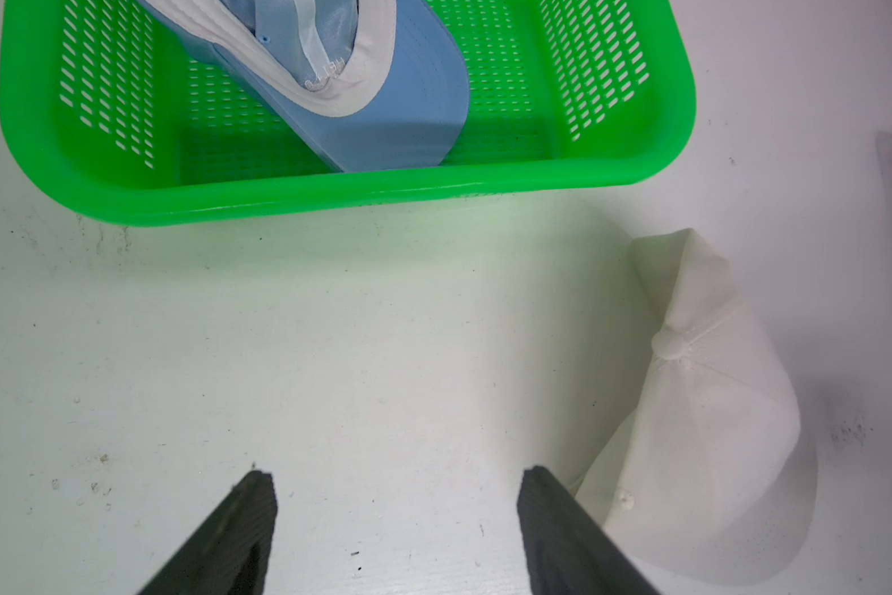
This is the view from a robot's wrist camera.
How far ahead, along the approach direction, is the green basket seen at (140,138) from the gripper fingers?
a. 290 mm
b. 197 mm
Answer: b. 197 mm
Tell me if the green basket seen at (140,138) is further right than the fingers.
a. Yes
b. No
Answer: b. No
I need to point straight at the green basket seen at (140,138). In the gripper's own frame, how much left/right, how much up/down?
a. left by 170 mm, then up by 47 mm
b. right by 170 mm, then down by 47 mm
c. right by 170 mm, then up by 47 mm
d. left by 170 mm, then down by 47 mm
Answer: a. left by 170 mm, then up by 47 mm
